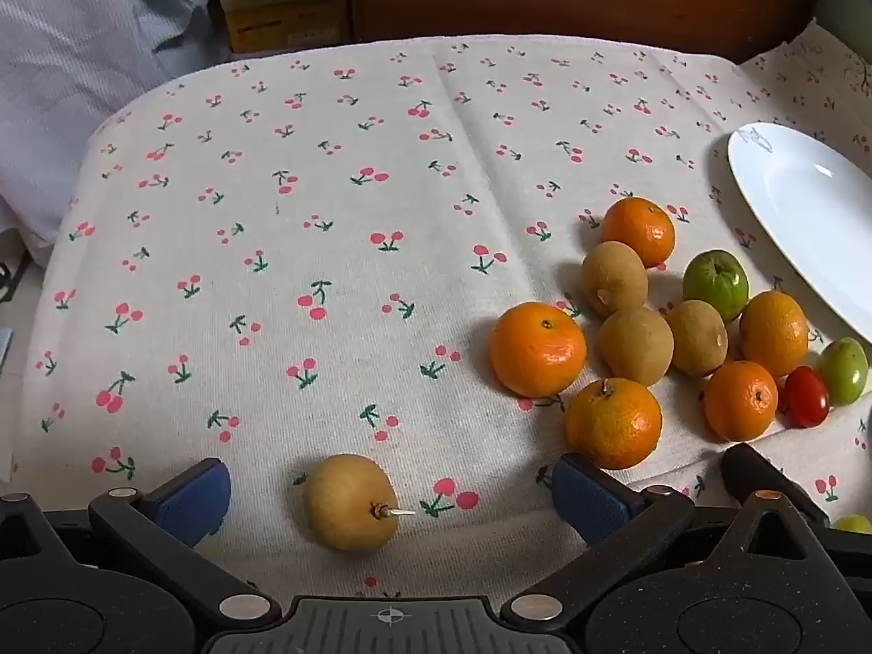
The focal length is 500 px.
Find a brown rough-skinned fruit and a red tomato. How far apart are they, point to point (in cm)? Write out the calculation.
Brown rough-skinned fruit: at (348, 490), depth ≈ 13.1 cm
Red tomato: at (804, 388), depth ≈ 14.9 cm
Offset across the image ≈ 17.9 cm
Depth offset = 14.9 - 13.1 = 1.8 cm
Straight-line distance = sqrt(offset across the image^2 + depth offset^2) = sqrt(17.9^2 + 1.8^2) = 18.0 cm
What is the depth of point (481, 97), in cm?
27.3
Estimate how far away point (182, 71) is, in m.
0.472
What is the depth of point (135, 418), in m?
0.165
